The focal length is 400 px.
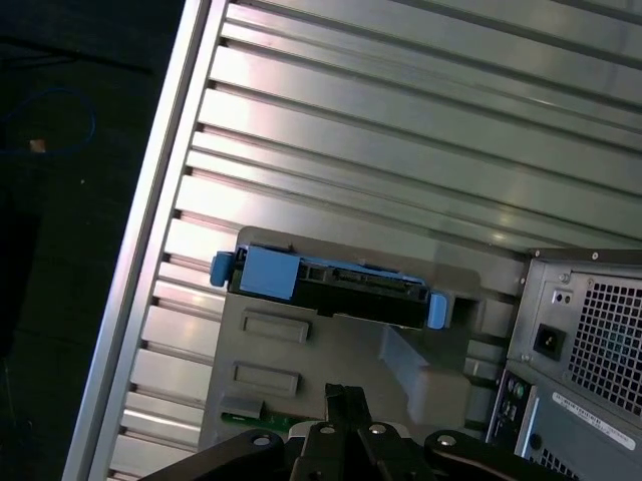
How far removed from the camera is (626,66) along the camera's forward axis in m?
0.357

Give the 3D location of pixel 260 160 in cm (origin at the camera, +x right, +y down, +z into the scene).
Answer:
(-5.4, -7.5, 35.3)

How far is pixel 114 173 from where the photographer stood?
117.6 cm

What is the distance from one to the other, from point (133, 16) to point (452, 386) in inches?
54.17

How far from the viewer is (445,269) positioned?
0.349 metres

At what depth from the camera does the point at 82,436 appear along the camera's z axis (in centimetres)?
34.6

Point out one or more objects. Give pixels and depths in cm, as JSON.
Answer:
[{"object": "silver blue-railed metal disk", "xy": [351, 296], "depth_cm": 19.5}]

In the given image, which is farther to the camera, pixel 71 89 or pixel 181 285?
pixel 71 89

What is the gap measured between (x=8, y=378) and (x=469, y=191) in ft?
4.657

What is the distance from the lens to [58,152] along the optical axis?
1.170m

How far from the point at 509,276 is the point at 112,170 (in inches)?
45.95

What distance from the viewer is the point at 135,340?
0.349 metres

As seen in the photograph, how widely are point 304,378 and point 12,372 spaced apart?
1.261 m

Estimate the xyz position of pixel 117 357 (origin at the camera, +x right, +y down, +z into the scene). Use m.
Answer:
(-0.183, 0.100, 0.353)

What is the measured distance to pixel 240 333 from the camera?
0.342 meters

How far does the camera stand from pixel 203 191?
35.1cm

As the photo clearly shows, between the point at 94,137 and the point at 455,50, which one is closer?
the point at 455,50

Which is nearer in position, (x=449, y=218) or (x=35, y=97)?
(x=449, y=218)
